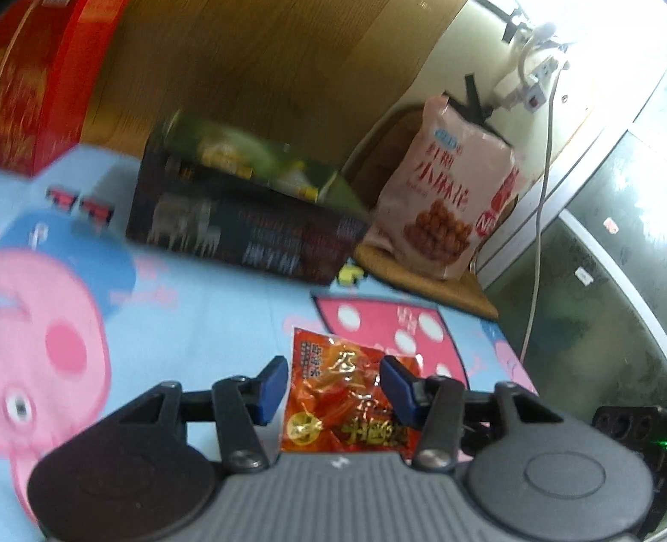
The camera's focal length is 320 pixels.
Q1. Please give distance of the small orange-red snack packet seen at (338, 396) from the black box seen at (242, 218).
A: 26.6 cm
B: 5.3 cm
C: 9.1 cm
D: 15.5 cm
A1. D

Q2. Please give distance of the woven seat seen at (439, 287) from the pink snack bag seen at (447, 184).
A: 21.4 cm
B: 15.1 cm
C: 10.7 cm
D: 30.2 cm
A2. B

Q3. Please give distance of the green snack bag seen at (255, 158) from point (567, 220).
A: 14.8 cm
B: 29.6 cm
C: 59.0 cm
D: 7.4 cm
A3. C

Q4. Please give distance of the wooden headboard seen at (268, 60) from point (138, 328).
A: 14.3 cm
B: 6.6 cm
C: 67.4 cm
D: 31.0 cm
A4. D

Q5. Please give distance of point (410, 147) from point (591, 236).
A: 20.6 cm
B: 41.2 cm
A5. B

Q6. Please give distance of point (197, 225) from point (513, 139).
A: 86.6 cm
B: 54.4 cm
A6. B

